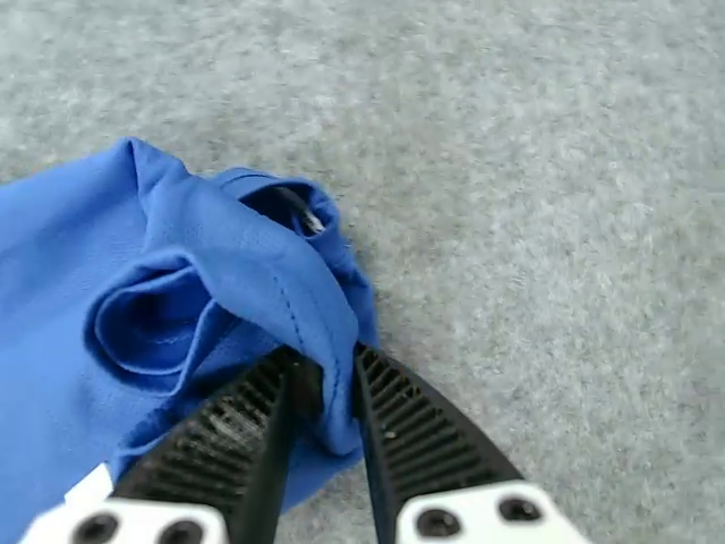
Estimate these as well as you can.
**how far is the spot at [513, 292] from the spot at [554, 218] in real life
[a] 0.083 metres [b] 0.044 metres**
b

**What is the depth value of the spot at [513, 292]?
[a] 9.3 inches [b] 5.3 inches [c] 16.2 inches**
a

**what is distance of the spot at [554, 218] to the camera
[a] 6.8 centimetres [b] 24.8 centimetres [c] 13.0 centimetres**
b

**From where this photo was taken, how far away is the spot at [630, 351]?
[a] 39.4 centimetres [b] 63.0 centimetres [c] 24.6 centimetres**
c

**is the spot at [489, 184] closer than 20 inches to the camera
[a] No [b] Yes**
b

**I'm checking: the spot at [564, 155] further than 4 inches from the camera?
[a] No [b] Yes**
b

